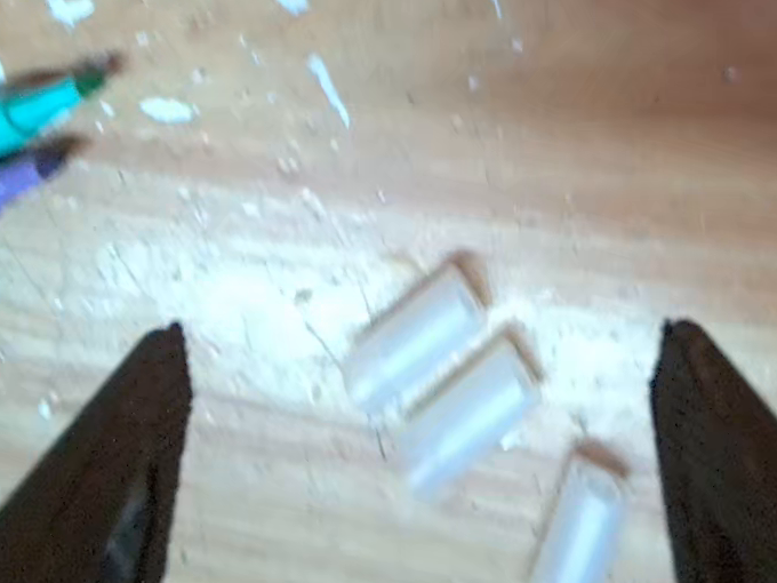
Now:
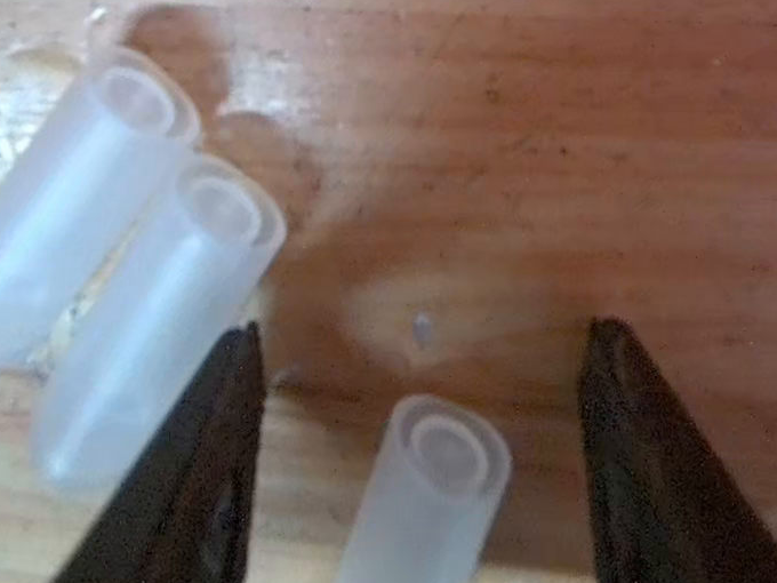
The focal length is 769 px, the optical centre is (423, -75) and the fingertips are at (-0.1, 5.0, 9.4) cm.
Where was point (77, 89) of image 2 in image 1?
[420, 281]
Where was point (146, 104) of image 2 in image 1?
[457, 294]
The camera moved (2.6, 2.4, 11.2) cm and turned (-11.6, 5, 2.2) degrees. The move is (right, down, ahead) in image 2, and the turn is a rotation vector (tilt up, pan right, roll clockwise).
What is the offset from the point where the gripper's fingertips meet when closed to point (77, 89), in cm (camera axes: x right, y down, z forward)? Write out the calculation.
In image 1: (420, 281)
Lens distortion: small
With the camera's turn undone = (420, 281) rotated by (11.6, -5, -2.2) degrees = (365, 108)
Parallax in x = 365 − 77 = 288 px
Pixels from centre = 365 − 423 = -58 px
Depth = (focal length × move right − pixels from centre × move ahead) / parallax = (769 × 2.6 − (-58) × 11.2) / 288 = (1999.4 − (-649.6)) / 288 = 2649 / 288 = 9.2 cm
Right of the camera ≈ -4.1 cm
Down from the camera ≈ 1.8 cm
Offset = (right, down, depth) − fingertips = (-4.1, 1.8, 9.2) − (-0.1, 5.0, 9.4) = (-4.0, -3.2, -0.2) cm
Would the fingertips close on that exact spot? no
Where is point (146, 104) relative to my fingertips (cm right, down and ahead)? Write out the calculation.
In image 1: (457, 294)
Lens distortion: small
With the camera's turn undone = (457, 294) rotated by (11.6, -5, -2.2) degrees = (400, 117)
Parallax in x = 400 − 146 = 254 px
Pixels from centre = 400 − 423 = -23 px
Depth = (focal length × move right − pixels from centre × move ahead) / parallax = (769 × 2.6 − (-23) × 11.2) / 254 = (1999.4 − (-257.6)) / 254 = 2257 / 254 = 8.9 cm
Right of the camera ≈ -3.2 cm
Down from the camera ≈ 1.9 cm
Offset = (right, down, depth) − fingertips = (-3.2, 1.9, 8.9) − (-0.1, 5.0, 9.4) = (-3.1, -3.1, -0.5) cm
Would the fingertips close on that exact spot? no
